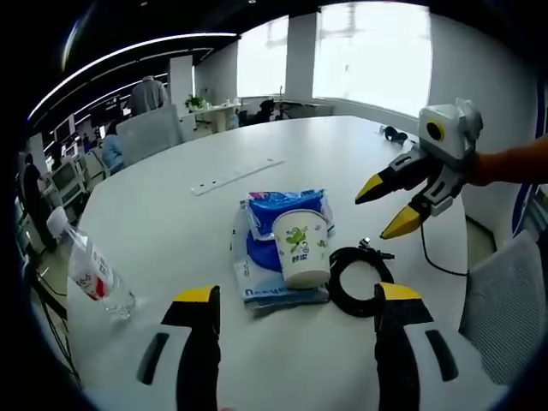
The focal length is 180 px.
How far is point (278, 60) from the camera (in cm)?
248.2
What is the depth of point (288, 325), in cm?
18.1
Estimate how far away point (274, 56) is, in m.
2.48
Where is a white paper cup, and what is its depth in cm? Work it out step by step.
Location: (300, 230)
Edges: (296, 209), (311, 287)
Size in the image = sqrt((311 - 296)^2 + (287 - 209)^2) = 79 px
Actual size ≈ 9.6 cm
Depth = focal length * actual size / size in the image = 180 * 9.6 / 79 = 21.9 cm
